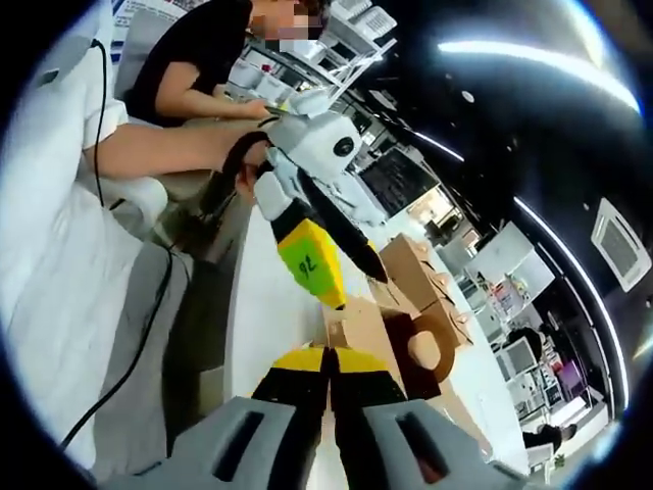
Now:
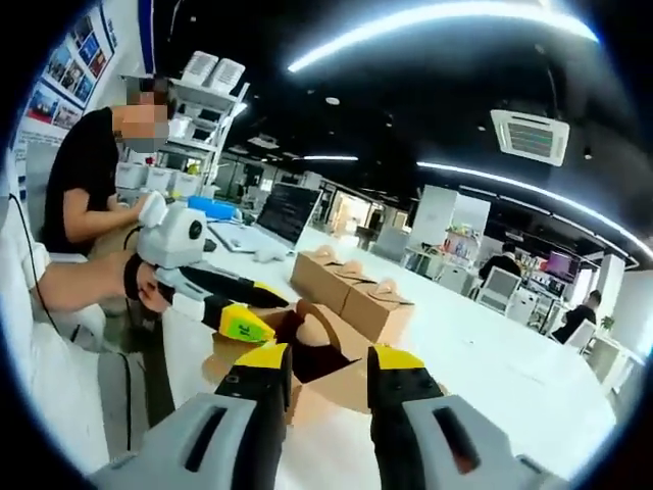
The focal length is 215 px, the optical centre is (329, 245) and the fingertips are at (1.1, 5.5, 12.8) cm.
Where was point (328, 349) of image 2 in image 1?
[426, 373]
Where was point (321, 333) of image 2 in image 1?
[432, 356]
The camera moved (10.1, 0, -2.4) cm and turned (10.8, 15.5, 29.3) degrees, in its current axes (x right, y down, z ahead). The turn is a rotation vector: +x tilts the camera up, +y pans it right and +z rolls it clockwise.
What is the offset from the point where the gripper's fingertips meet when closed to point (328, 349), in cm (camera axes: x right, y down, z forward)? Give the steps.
Same point in image 1: (426, 373)
Lens distortion: too large to triangulate
Estimated depth ≈ 18.0 cm
Right of the camera ≈ -0.1 cm
Down from the camera ≈ 9.5 cm
Offset = (right, down, depth) − fingertips = (-0.1, 9.5, 18.0) − (1.1, 5.5, 12.8) = (-1.2, 4.0, 5.2) cm
Would the fingertips close on that exact spot? no
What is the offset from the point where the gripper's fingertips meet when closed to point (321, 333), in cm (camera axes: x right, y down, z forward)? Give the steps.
Same point in image 1: (432, 356)
Lens distortion: too large to triangulate
Estimated depth ≈ 18.8 cm
Right of the camera ≈ -0.7 cm
Down from the camera ≈ 8.1 cm
Offset = (right, down, depth) − fingertips = (-0.7, 8.1, 18.8) − (1.1, 5.5, 12.8) = (-1.8, 2.6, 6.0) cm
Would the fingertips close on that exact spot? no
